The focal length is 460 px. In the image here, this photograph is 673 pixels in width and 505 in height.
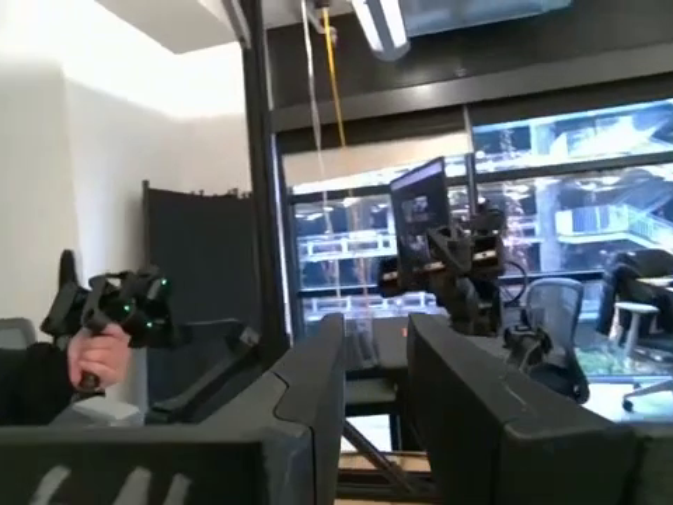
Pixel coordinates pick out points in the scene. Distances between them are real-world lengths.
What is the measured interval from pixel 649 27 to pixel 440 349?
4313 mm

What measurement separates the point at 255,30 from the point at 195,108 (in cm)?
341.5

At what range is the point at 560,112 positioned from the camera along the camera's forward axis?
361.1cm

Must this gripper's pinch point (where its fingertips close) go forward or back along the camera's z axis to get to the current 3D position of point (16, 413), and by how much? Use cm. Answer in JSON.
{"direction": "forward", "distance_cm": 46.1}

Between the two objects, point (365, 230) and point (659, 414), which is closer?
point (659, 414)

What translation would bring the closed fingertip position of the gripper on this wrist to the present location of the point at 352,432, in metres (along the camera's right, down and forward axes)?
(0.018, 0.306, 0.708)

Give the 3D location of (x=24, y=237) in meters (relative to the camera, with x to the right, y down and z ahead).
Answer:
(-2.141, -0.101, 3.111)

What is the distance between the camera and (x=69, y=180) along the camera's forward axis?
308.4cm

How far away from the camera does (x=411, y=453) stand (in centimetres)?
95.9

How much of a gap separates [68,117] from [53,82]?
0.255 meters

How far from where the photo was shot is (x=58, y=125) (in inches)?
121.02

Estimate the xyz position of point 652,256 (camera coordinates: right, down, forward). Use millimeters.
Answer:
(2257, 25, 3209)

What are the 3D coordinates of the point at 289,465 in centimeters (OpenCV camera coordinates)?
(-0.4, 2.0, 4.3)

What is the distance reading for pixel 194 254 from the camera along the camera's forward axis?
3.580 meters

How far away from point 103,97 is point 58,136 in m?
0.477

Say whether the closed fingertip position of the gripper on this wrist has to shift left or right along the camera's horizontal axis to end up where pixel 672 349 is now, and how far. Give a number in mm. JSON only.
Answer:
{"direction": "right", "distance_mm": 2052}

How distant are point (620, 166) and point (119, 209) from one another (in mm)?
3855

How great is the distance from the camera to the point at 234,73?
3877 millimetres

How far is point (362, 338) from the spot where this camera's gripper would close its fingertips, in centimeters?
154.9

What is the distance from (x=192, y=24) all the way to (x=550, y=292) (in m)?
3.298

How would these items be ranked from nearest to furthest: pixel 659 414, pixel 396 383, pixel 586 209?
1. pixel 396 383
2. pixel 659 414
3. pixel 586 209

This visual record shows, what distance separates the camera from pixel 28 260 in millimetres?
3099

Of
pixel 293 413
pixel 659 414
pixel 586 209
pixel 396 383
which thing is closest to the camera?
pixel 293 413

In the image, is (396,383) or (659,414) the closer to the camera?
(396,383)

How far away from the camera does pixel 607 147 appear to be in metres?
3.544

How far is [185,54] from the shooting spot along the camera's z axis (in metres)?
3.977

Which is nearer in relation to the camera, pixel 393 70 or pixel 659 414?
pixel 659 414
